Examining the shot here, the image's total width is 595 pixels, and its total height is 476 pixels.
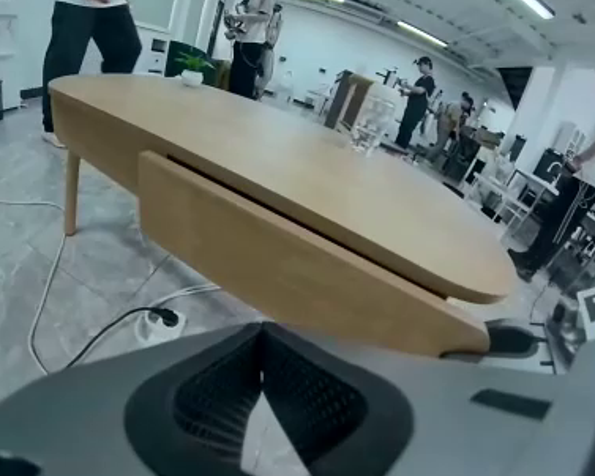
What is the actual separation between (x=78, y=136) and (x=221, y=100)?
0.328 metres

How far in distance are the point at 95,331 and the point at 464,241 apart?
680 millimetres

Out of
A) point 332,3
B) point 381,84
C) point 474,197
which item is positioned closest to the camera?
point 381,84

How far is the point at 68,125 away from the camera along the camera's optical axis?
0.281 meters

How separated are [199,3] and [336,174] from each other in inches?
183.50

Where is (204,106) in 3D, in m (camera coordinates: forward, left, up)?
(0.384, 0.173, 0.252)

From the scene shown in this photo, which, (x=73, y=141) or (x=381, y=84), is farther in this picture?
(x=381, y=84)

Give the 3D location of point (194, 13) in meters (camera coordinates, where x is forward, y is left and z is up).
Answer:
(2.588, 1.551, 3.669)

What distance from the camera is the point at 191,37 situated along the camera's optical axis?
2867mm

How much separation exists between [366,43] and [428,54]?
1365 mm

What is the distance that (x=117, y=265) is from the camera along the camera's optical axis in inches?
20.89

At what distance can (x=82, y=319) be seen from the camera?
390 mm

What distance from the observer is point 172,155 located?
0.216 metres

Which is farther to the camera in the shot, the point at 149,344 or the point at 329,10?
the point at 329,10

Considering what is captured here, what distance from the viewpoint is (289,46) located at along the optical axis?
4.173 metres

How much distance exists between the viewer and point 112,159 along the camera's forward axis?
11.08 inches

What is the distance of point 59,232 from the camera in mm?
496

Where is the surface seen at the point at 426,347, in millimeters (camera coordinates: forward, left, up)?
(209, -123, -104)

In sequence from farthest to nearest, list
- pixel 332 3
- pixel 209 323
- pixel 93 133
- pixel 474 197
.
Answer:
pixel 332 3 > pixel 474 197 > pixel 209 323 > pixel 93 133

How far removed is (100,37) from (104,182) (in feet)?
2.509

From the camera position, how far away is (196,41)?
303.7 cm

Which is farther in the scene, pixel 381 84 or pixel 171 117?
pixel 381 84

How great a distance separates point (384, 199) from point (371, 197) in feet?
0.083
